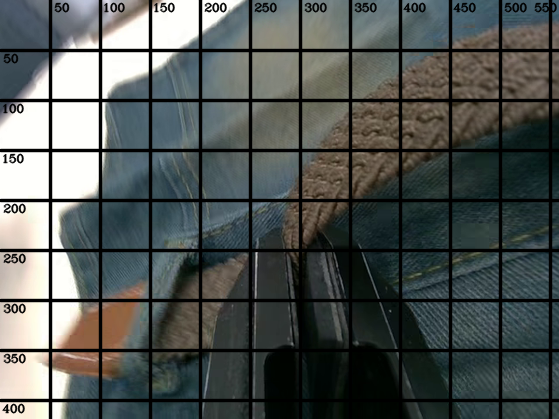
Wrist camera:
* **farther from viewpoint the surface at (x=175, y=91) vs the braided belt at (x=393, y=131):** surface at (x=175, y=91)
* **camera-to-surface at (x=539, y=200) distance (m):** 0.084
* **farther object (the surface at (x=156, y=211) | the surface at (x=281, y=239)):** surface at (x=156, y=211)
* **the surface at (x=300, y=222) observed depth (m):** 0.074
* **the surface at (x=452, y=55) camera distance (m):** 0.070
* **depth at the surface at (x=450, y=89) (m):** 0.066
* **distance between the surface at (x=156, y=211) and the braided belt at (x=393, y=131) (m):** 0.120
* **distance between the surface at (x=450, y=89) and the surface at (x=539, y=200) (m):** 0.042
